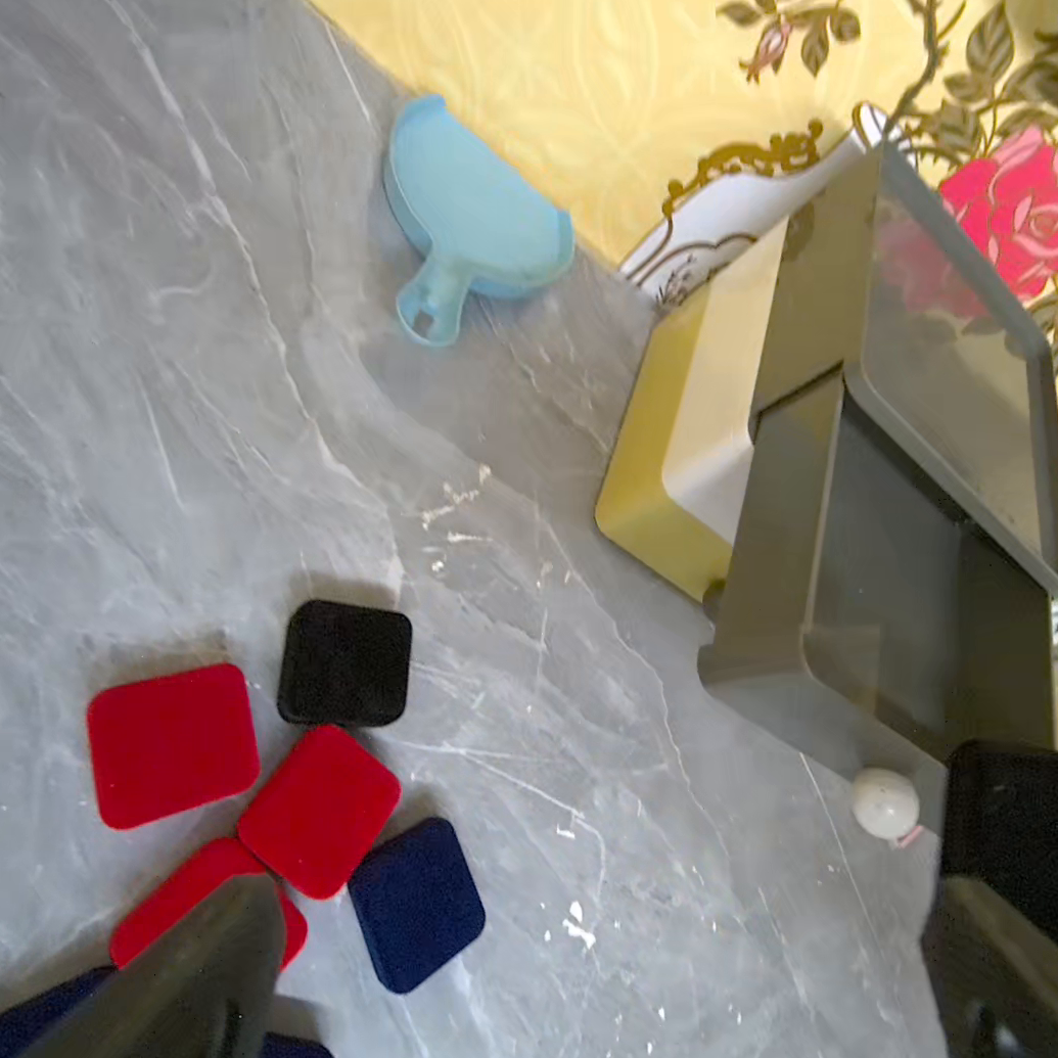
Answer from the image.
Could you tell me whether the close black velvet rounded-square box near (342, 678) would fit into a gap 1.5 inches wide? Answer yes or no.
No.
